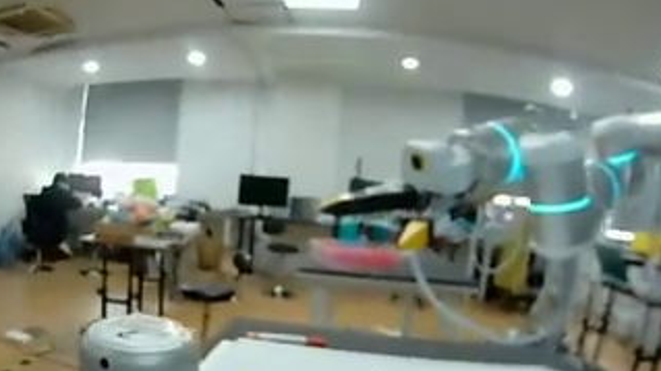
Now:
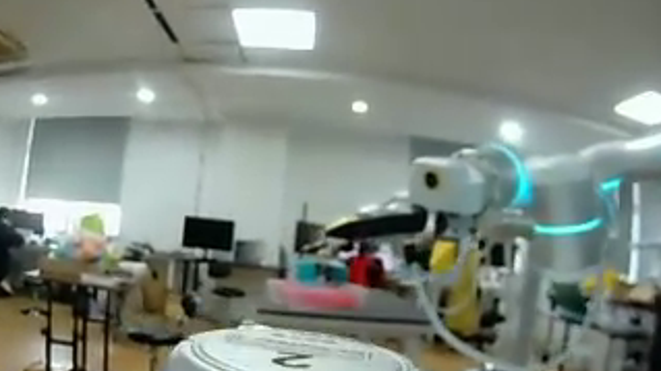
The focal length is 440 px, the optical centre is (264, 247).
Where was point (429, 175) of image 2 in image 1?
[415, 157]
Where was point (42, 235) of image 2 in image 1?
[100, 197]
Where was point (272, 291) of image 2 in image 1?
[314, 250]
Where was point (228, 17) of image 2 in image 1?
out of view
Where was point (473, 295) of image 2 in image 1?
[522, 253]
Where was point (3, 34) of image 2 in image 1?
[48, 9]
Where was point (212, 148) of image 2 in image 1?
[265, 106]
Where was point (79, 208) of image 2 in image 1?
[136, 169]
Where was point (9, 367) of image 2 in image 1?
[67, 326]
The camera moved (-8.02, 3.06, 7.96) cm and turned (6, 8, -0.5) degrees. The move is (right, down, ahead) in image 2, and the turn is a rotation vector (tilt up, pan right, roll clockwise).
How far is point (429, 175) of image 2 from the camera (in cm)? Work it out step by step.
In image 1: (415, 157)
Lens distortion: too large to triangulate
Depth ≈ 51.4 cm
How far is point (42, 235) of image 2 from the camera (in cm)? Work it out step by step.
In image 1: (100, 197)
Lens distortion: too large to triangulate
Depth ≈ 488.7 cm
